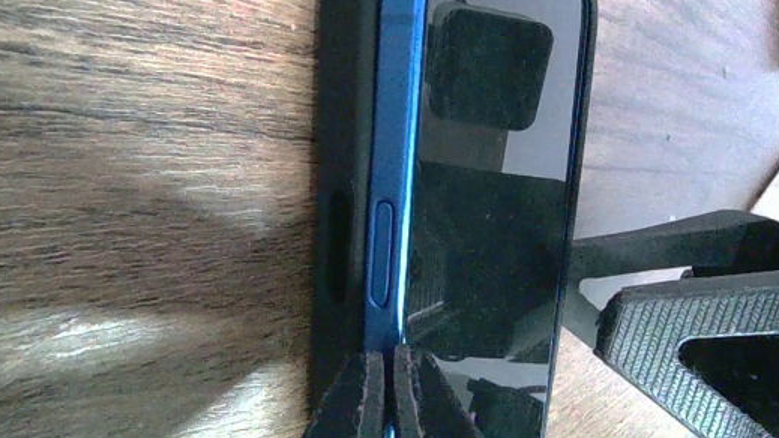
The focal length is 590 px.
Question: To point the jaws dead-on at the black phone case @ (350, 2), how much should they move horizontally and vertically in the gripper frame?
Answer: left: 6 millimeters; up: 58 millimeters

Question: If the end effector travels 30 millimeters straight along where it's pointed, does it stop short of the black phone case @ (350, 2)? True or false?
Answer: false

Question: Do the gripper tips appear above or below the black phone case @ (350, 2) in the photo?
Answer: below

